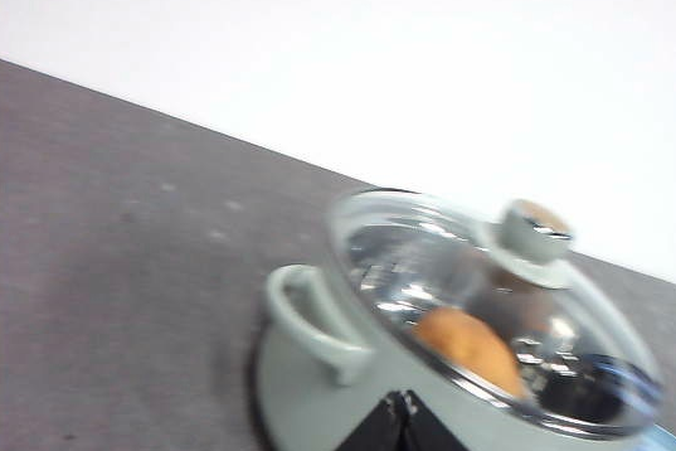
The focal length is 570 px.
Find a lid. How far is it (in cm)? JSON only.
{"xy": [588, 365], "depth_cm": 42.4}
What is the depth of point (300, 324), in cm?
27.3
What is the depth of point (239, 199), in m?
0.63
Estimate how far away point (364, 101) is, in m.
0.79
